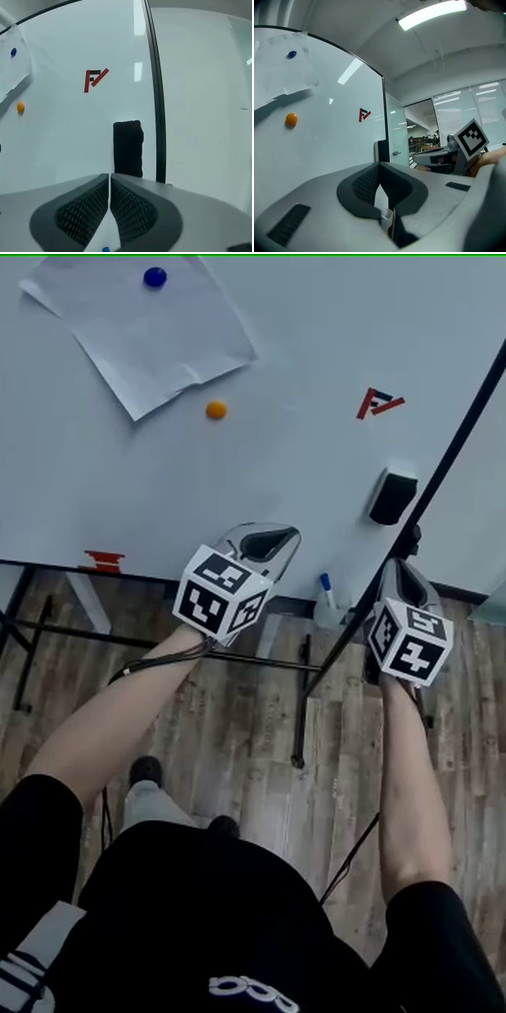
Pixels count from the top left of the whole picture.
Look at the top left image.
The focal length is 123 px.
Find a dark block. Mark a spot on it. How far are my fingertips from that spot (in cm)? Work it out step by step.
Where the fingertips would meet: at (101, 168), depth: about 10.7 cm
Dark block: at (127, 149), depth: about 24.7 cm
Ahead = object depth - fingertip depth = 24.7 - 10.7 = 14.0 cm
Right of the fingertips: about 4.4 cm
Down from the fingertips: about 2.6 cm
Straight-line distance = sqrt(ahead^2 + right^2 + down^2) = sqrt(14.0^2 + 4.4^2 + 2.6^2) = 14.9 cm
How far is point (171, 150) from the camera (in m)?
0.881
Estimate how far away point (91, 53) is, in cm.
29.5
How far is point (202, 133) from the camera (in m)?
0.839
